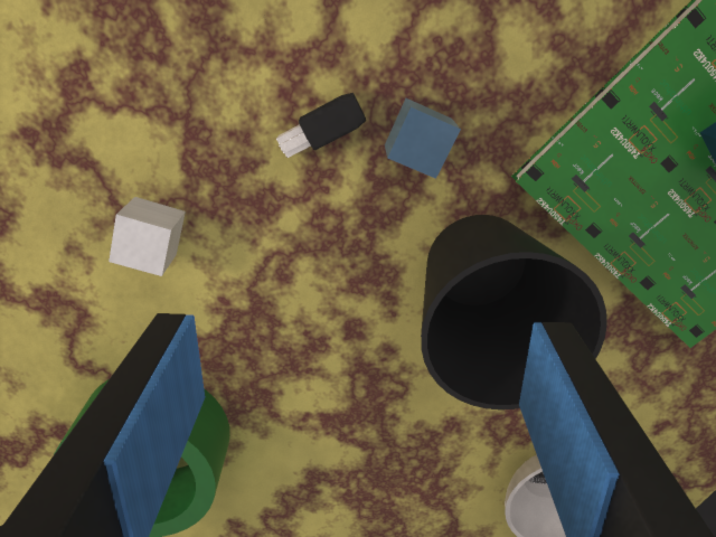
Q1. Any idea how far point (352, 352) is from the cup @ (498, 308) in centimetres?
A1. 9.7 cm

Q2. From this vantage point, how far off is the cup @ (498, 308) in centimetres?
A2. 34.2 cm

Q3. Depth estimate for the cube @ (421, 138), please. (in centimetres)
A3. 28.0 cm

